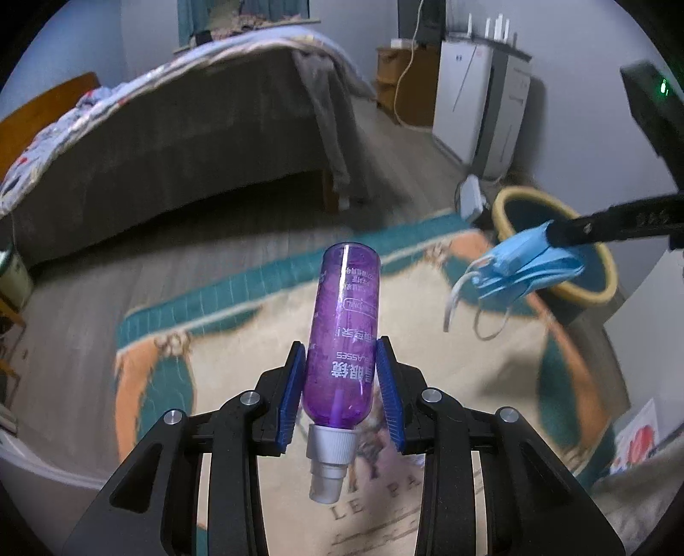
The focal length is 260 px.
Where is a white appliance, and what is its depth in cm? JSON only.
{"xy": [483, 87], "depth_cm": 63.9}
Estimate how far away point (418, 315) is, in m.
0.26
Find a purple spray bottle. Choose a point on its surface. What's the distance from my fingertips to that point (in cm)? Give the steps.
Where the fingertips would meet: pixel (341, 351), depth ≈ 13.1 cm
Purple spray bottle: pixel (340, 359), depth ≈ 10.6 cm
Ahead = object depth - fingertip depth = 10.6 - 13.1 = -2.5 cm
Right of the fingertips ≈ 0.0 cm
Down from the fingertips ≈ -0.3 cm
Total distance = √(ahead² + right² + down²) = √((-2.5)² + 0.0² + (-0.3)²) = 2.5 cm
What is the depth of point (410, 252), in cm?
30.8
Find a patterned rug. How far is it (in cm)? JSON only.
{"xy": [188, 352], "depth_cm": 23.4}
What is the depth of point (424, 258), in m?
0.30
